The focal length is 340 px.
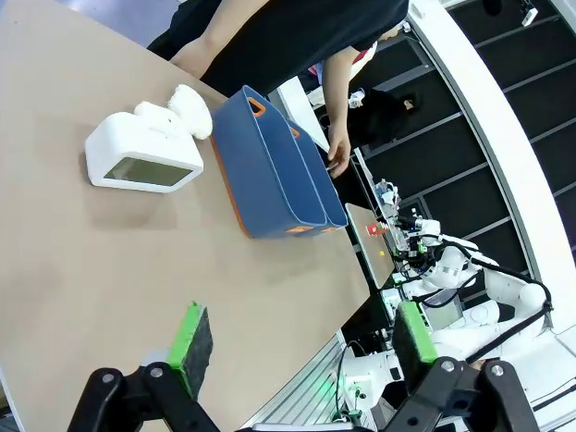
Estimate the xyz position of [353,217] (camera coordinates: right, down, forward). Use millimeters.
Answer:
(436, 12, 2202)

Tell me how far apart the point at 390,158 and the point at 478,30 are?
7.906 feet

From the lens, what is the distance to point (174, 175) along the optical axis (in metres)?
0.38

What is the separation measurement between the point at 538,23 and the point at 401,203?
11.631ft

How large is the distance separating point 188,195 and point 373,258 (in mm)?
1977

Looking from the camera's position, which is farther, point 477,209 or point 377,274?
point 477,209

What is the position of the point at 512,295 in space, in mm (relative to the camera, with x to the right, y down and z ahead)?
(730, 257, 898)

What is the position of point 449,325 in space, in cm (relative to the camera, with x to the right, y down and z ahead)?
(149.3, 100.4, 273.8)

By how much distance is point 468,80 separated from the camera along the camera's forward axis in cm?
395.1

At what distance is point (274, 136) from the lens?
75.1 cm

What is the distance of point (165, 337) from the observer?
31.8 centimetres

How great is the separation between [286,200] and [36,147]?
0.36 m

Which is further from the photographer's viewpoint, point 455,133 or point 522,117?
point 455,133

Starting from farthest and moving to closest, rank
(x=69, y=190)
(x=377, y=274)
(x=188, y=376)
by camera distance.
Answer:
(x=377, y=274)
(x=69, y=190)
(x=188, y=376)

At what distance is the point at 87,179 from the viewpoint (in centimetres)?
30.5

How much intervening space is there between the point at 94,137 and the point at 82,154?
0.03 meters

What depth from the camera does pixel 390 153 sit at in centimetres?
473.1

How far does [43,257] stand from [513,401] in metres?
0.31

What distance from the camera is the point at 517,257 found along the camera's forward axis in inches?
148.44

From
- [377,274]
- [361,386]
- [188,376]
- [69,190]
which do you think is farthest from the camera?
[377,274]

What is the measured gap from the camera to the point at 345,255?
1079mm

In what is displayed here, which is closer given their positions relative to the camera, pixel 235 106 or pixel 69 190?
pixel 69 190

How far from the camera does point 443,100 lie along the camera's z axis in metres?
4.31
